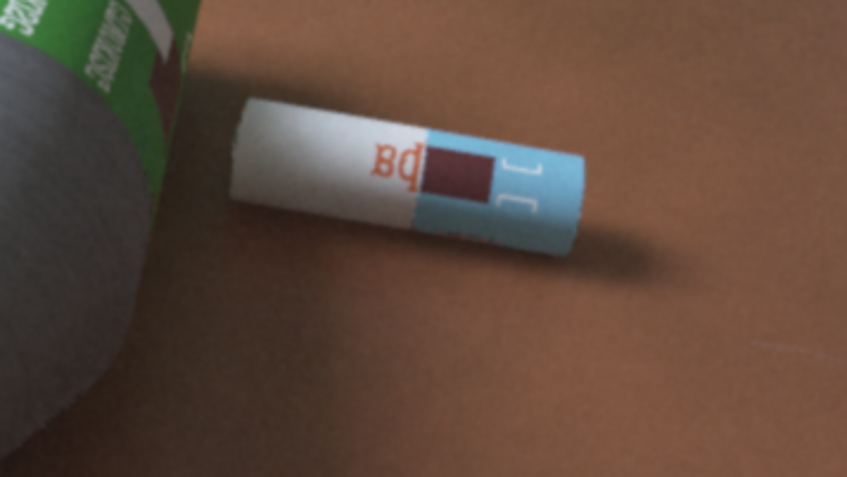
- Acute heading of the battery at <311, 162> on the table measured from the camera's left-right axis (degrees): 3
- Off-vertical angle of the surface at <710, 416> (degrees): 90
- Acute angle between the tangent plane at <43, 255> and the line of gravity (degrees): 33
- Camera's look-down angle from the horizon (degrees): 33
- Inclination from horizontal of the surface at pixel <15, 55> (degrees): 20
